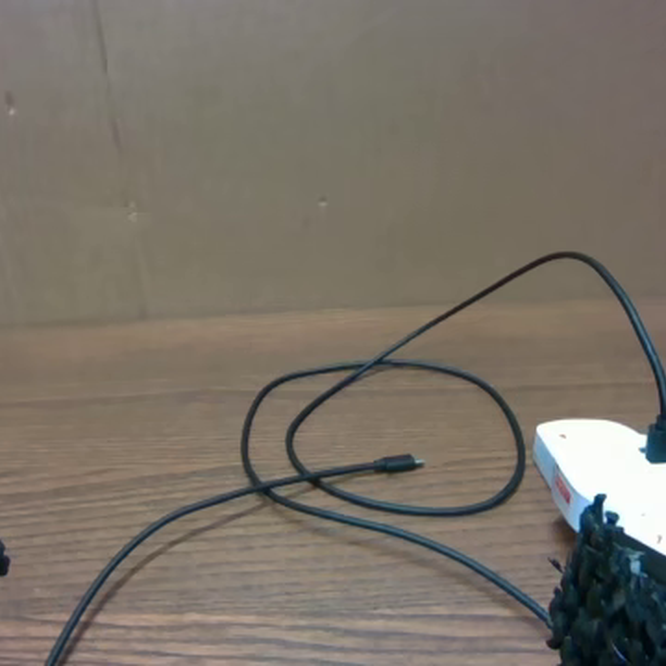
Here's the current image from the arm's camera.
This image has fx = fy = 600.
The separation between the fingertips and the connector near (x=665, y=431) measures 26.8 centimeters.
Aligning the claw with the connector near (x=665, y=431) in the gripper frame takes 18.4 centimeters right and 9.2 centimeters down.
